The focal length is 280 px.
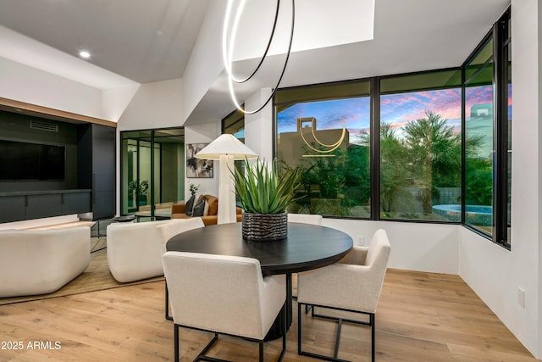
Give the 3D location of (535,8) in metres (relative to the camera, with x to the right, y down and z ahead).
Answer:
(1.72, -1.12, 1.80)

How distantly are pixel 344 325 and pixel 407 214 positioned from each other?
193 centimetres

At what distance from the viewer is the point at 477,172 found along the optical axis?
2959mm

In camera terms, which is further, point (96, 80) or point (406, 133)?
point (96, 80)

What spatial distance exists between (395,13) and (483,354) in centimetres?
256

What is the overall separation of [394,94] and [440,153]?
944 millimetres

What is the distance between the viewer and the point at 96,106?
7.22 m

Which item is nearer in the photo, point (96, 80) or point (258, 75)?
point (258, 75)

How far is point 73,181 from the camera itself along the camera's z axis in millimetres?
6891

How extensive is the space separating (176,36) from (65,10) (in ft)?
4.85

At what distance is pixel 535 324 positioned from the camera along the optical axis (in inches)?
71.0

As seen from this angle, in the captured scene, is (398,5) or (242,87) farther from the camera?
(242,87)

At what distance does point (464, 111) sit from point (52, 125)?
8.00 meters

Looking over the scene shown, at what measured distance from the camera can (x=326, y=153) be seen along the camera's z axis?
3.96 m

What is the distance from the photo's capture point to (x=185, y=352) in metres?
1.85

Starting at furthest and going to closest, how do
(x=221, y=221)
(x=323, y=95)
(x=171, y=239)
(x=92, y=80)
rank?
(x=92, y=80)
(x=323, y=95)
(x=221, y=221)
(x=171, y=239)

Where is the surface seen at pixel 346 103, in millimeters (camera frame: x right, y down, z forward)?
(1048, -1065, 3832)

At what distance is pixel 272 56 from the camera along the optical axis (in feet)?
9.89

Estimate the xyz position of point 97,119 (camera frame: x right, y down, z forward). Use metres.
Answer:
(-4.19, -1.48, 6.71)

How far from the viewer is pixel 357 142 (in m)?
3.77

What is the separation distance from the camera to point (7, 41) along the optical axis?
4754mm

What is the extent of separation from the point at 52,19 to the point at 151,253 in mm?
3787

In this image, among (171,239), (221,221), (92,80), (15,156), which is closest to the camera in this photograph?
(171,239)
